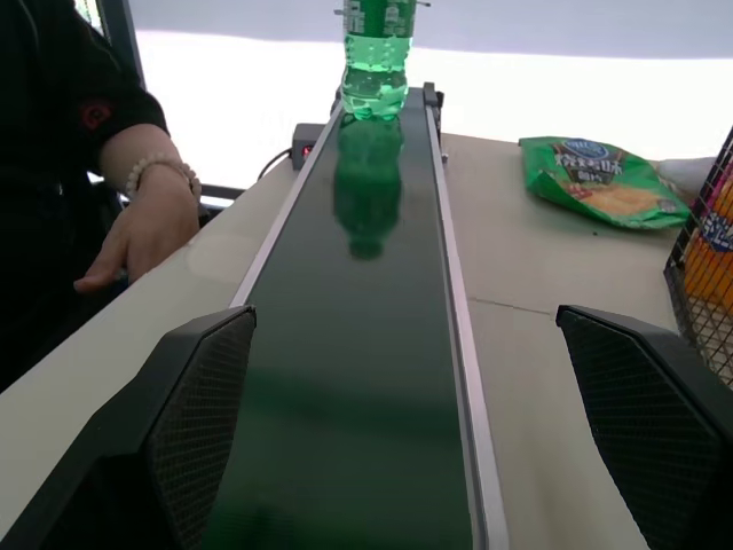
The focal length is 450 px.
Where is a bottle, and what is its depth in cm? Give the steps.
Pixel: (378, 25)
Endpoints: (346, 58), (405, 60)
Size in the image = sqrt((405 - 346)**2 + (60 - 58)**2) = 59 px
True size ~ 5.1 cm
Distance from the camera = focal length * true size / size in the image = 450 * 5.1 / 59 = 38.9 cm
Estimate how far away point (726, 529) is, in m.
0.056
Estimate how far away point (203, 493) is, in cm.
7.1
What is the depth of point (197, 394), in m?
0.070
